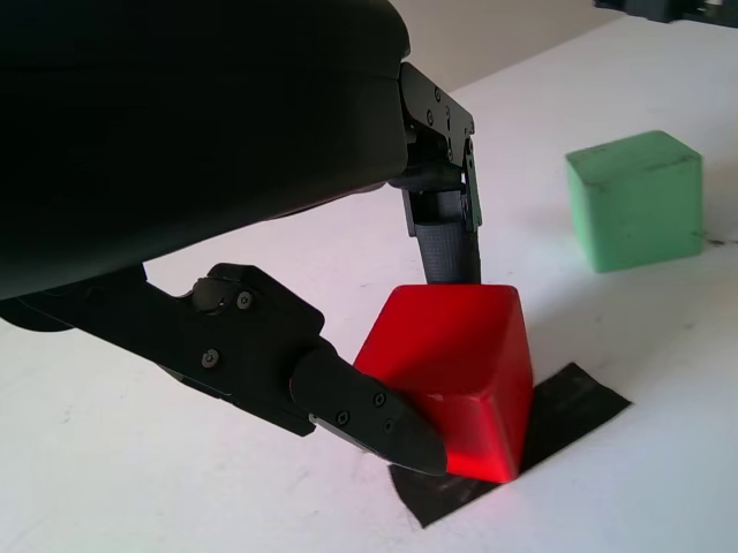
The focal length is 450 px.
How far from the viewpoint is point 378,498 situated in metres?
0.17

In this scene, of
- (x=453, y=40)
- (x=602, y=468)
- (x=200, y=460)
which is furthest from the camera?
(x=453, y=40)

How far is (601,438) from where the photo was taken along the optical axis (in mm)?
158

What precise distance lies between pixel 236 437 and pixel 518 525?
133 mm

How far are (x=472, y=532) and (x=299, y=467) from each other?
7.7 centimetres

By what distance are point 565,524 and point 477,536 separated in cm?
2.8

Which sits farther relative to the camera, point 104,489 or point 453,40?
point 453,40

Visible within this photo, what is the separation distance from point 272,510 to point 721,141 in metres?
0.33

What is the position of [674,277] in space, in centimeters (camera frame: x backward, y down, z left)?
(-20.3, 0.2, -13.8)

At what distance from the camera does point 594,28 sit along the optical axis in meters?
0.54

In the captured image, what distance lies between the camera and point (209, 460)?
210 millimetres

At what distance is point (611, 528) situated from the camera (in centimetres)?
13.5

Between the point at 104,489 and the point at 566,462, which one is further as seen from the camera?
the point at 104,489

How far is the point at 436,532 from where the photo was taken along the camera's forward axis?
151 millimetres

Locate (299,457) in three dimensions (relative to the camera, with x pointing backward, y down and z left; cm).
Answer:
(-19.6, 8.1, 3.0)

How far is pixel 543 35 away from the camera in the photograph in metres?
0.54

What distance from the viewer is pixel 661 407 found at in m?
0.16

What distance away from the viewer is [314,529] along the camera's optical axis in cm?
16.8

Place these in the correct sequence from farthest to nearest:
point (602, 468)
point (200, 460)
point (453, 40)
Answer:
point (453, 40) > point (200, 460) > point (602, 468)

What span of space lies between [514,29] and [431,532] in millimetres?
560

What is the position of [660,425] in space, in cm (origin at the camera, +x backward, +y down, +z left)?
(-15.4, 5.3, -10.1)

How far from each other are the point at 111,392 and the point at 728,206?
357 millimetres

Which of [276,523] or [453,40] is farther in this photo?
[453,40]
